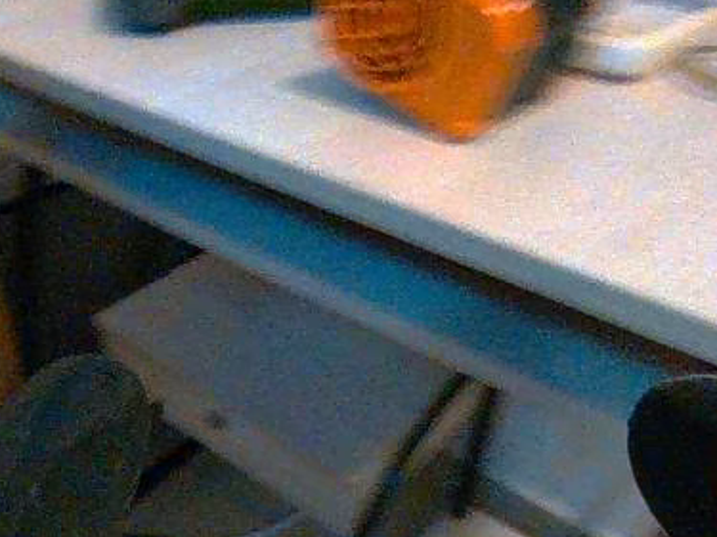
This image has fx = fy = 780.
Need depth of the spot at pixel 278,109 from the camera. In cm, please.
Looks like 33.0 centimetres.
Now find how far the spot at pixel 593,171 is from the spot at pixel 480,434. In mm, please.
Estimated: 633 millimetres.
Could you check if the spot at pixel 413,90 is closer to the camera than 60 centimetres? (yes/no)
Yes.
